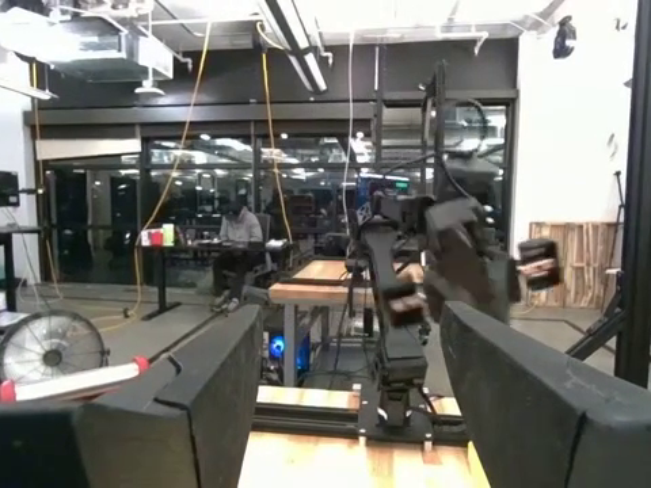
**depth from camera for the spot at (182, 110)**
I'd estimate 495 centimeters.

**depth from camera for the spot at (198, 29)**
I'd estimate 440 centimeters.

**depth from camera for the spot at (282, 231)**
I'd estimate 480 centimeters.

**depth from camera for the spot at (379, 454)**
I'd estimate 70 centimeters.

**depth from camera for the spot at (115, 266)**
I'd estimate 510 centimeters.

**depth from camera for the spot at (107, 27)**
I'd estimate 390 centimeters.

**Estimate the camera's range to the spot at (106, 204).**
The spot at (106, 204) sits about 509 centimeters away.

